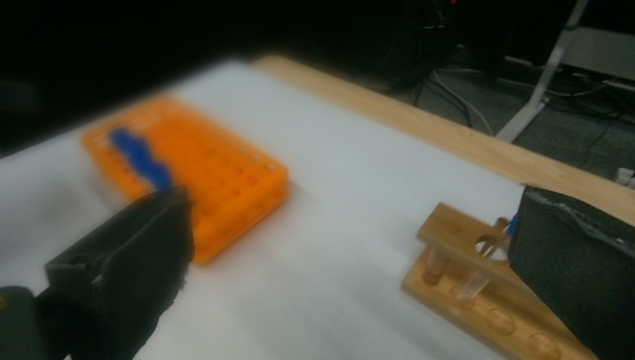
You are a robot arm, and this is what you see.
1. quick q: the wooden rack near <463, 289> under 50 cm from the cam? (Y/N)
Y
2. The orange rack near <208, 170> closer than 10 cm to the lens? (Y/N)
N
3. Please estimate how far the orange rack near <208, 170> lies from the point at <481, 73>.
191.6 cm
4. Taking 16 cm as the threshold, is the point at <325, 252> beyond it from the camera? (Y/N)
Y
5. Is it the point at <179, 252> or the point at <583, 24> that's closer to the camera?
The point at <179, 252>
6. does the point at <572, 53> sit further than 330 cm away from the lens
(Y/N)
N
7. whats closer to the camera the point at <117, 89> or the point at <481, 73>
The point at <117, 89>
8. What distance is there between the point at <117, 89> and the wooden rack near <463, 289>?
112.2 cm
